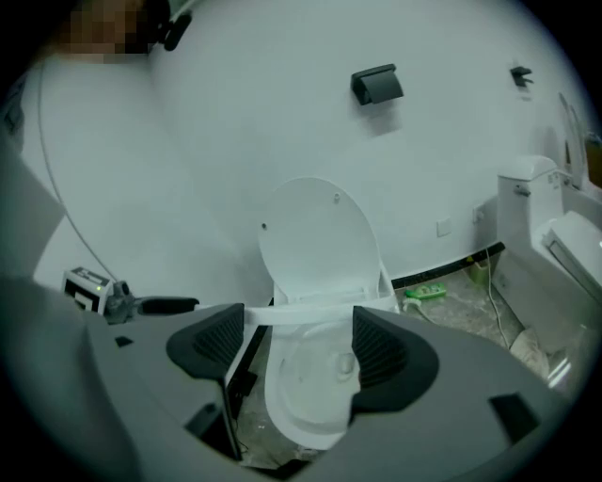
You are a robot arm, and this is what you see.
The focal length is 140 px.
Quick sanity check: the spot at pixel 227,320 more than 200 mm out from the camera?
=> No
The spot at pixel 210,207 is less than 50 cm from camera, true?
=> No
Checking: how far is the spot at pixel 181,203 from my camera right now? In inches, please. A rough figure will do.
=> That's 27 in.
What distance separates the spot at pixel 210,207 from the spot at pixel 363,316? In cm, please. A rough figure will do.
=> Somewhere around 104 cm.
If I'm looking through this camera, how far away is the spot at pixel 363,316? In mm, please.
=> That's 71 mm.
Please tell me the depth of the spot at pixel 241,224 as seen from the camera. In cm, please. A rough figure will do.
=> I'd say 85 cm.
